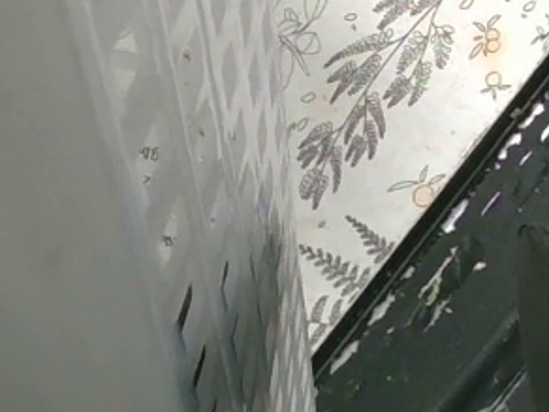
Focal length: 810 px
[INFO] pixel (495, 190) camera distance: 304 millimeters.
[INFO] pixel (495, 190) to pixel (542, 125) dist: 31 millimeters.
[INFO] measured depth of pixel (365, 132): 308 millimeters.
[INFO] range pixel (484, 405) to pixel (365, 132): 118 millimeters.
